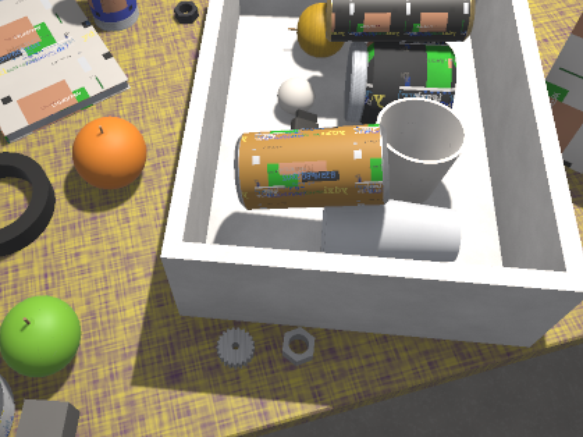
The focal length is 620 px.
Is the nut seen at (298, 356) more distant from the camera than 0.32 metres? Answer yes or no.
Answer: yes
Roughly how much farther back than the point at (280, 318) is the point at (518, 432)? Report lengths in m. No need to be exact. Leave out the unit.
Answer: 0.66
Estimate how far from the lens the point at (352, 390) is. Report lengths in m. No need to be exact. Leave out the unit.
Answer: 0.53
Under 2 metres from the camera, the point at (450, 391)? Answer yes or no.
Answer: yes
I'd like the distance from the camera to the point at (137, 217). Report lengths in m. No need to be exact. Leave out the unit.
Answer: 0.60
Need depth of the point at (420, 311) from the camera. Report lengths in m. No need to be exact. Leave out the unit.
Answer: 0.50
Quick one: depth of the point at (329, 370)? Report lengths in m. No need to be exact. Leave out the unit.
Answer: 0.53
